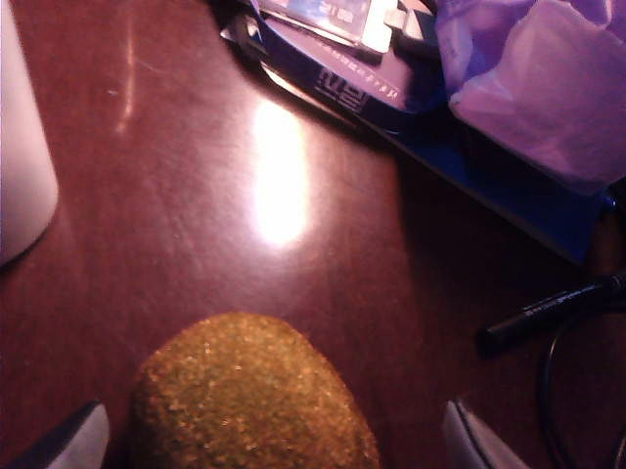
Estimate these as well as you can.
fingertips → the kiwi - 0.01 meters
